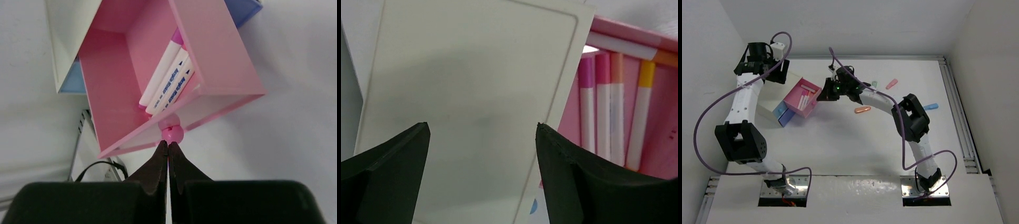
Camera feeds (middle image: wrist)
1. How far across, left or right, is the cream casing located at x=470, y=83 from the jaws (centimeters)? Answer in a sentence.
The sideways correction needed to align the end effector with the cream casing located at x=470, y=83 is 1.0 cm to the left.
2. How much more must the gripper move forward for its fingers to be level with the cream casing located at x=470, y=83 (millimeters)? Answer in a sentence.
Only counting the approach direction, the cream casing located at x=470, y=83 is forward of the fingertip plane by 63 mm.
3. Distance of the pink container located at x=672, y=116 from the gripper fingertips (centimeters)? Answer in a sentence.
Measured at the fingertips, my distance to the pink container located at x=672, y=116 is 19.7 cm.
